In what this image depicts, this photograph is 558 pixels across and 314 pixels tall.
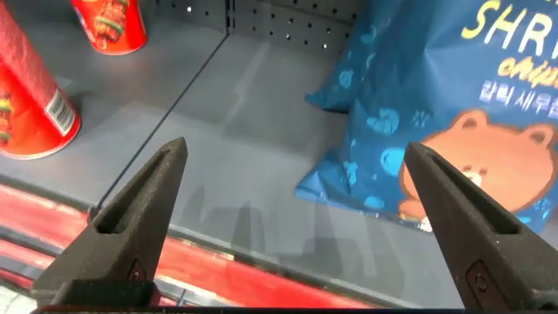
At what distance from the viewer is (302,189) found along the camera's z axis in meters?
0.269

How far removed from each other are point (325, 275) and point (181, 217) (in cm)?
12.9

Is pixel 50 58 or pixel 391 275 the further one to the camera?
pixel 50 58

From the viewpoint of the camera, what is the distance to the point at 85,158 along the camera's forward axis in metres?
0.267

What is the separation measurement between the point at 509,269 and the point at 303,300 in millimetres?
188

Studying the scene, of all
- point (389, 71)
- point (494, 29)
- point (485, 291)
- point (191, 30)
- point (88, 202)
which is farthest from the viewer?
point (191, 30)

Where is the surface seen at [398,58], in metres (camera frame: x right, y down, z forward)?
(0.076, -0.063, 0.186)

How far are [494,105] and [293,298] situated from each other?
19.5cm

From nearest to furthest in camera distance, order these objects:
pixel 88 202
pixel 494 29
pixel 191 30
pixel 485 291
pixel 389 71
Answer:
pixel 485 291 < pixel 494 29 < pixel 389 71 < pixel 88 202 < pixel 191 30

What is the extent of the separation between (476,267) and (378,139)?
0.140 meters

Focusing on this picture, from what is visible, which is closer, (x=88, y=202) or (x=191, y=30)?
(x=88, y=202)

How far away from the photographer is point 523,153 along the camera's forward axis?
0.587ft

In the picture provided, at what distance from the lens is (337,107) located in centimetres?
31.4

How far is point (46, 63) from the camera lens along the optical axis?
13.58 inches

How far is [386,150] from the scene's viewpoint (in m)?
0.209

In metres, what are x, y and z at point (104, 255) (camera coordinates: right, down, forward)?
(-0.042, 0.024, 0.067)

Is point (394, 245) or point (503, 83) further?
point (394, 245)

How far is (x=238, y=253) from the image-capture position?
0.763 ft

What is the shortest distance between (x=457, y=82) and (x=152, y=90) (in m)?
0.304

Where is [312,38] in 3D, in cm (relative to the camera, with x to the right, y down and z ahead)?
(4.1, -15.3, 37.4)

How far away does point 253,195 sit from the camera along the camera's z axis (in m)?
0.264

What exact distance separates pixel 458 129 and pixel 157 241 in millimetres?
177

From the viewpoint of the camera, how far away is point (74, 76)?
33.5cm
